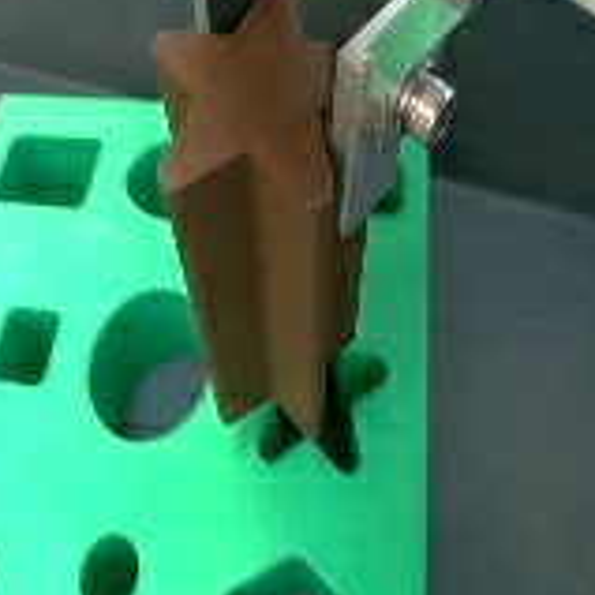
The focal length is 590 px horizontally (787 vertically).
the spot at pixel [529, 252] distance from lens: 311 mm.
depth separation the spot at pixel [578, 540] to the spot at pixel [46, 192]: 68 mm.
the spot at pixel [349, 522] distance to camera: 213 mm.
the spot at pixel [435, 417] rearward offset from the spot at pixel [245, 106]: 149 mm.
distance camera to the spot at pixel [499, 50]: 281 mm.
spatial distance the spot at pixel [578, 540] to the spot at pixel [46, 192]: 296 mm.
